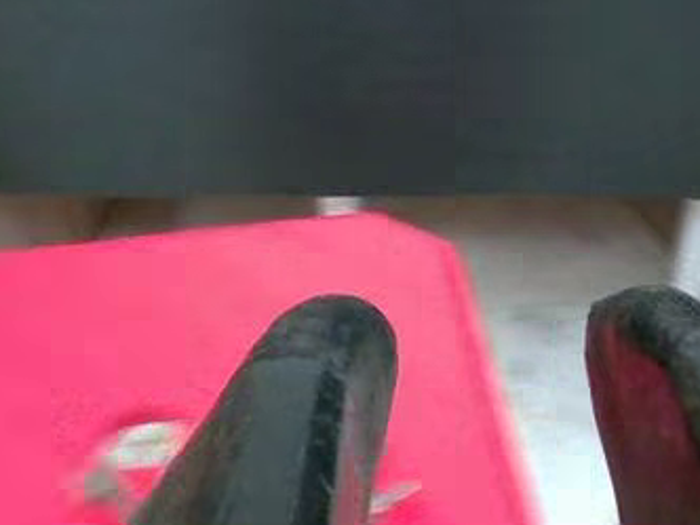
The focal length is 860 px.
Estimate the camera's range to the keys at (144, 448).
325 mm.

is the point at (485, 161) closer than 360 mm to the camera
No.

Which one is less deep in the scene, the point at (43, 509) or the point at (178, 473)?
The point at (178, 473).

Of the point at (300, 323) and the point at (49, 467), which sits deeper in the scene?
The point at (49, 467).

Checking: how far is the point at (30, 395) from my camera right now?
356 mm.

